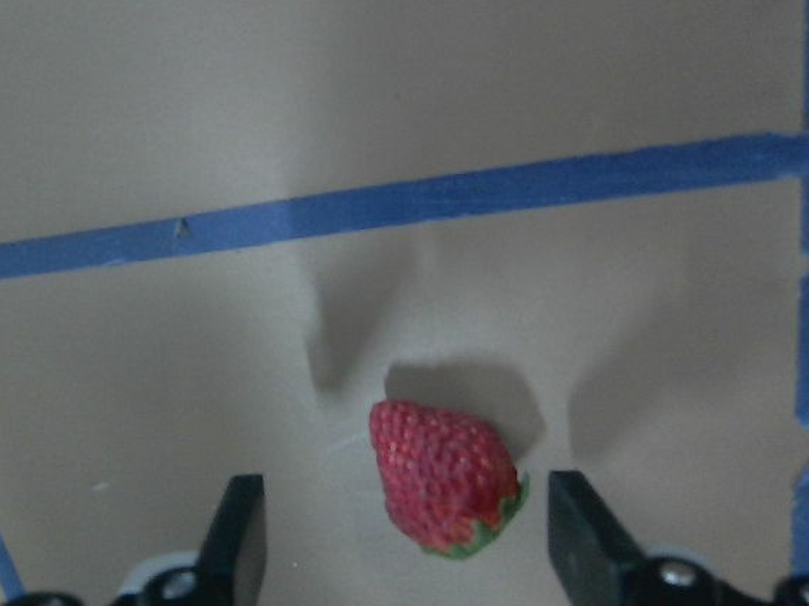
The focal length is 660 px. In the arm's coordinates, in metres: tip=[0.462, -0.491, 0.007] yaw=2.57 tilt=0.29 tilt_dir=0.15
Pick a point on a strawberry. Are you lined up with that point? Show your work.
Strawberry: pixel (455, 492)
Spot straight below the gripper: (405, 504)
Error right in the image ≈ 0.013 m
Error up in the image ≈ 0.013 m
Image right, in the arm's axes = (cos(yaw), sin(yaw)) = (cos(2.57), sin(2.57)) = (-0.841, 0.541)
Image up, in the arm's axes = (-sin(yaw), cos(yaw)) = (-0.541, -0.841)
Move = error right * image right + error up * image up = 0.013 * (-0.841, 0.541) + 0.013 * (-0.541, -0.841) = (-0.018, -0.004) m
Goal = tip + move = (0.462, -0.491) + (-0.018, -0.004) = (0.444, -0.495) m
Distance to move = sqrt((-0.018)^2 + (-0.004)^2) = 0.018 m
Lined up (within 0.02 m)? 0.018 < 0.02, so yes
